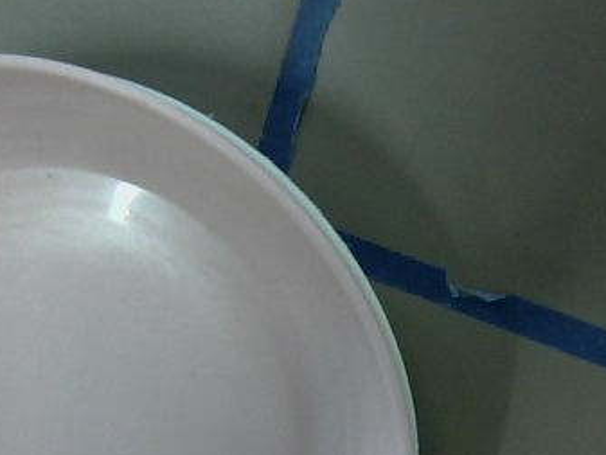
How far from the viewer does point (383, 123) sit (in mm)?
221

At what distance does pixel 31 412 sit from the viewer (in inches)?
10.21

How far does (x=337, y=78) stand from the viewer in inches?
8.72

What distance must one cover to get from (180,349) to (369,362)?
0.197 feet

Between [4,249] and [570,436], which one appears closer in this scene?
[570,436]

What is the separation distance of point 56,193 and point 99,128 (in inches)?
1.13

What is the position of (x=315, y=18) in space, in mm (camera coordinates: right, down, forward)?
(3, -53, 220)

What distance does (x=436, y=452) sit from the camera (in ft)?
0.772

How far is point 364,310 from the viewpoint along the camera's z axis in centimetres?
20.3

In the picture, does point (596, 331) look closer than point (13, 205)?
Yes

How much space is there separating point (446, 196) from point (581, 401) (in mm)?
67

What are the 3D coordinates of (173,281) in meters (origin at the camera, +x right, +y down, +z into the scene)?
(-0.037, 0.015, 0.236)

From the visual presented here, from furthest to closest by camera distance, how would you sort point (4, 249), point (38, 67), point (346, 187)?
point (4, 249) > point (346, 187) > point (38, 67)

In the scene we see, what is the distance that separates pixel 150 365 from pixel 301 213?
0.077m

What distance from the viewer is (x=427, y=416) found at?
23.4 centimetres

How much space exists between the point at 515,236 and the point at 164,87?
0.103m

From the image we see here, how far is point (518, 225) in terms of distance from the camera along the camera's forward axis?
0.217 metres

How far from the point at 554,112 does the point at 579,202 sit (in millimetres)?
23

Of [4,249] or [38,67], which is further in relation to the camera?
[4,249]

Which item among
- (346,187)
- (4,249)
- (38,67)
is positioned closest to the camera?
(38,67)

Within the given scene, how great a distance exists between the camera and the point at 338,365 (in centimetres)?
22.3

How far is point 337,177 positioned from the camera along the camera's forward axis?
0.227 metres

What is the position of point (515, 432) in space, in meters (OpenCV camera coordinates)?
(0.059, 0.057, 0.228)
